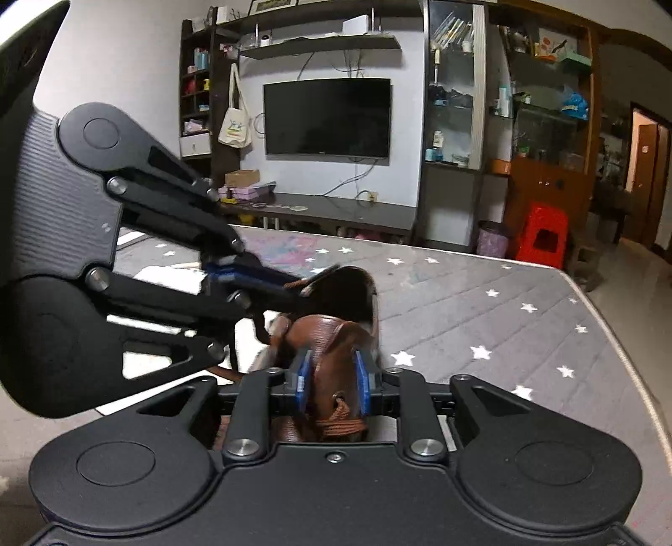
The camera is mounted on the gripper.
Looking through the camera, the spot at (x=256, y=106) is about 2251 mm away.
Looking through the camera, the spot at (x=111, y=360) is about 73 mm away.
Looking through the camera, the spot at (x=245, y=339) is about 316 mm away.
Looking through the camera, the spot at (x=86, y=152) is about 78 mm away.
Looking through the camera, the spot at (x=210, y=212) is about 130 mm away.
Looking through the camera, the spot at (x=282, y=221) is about 2195 mm away.
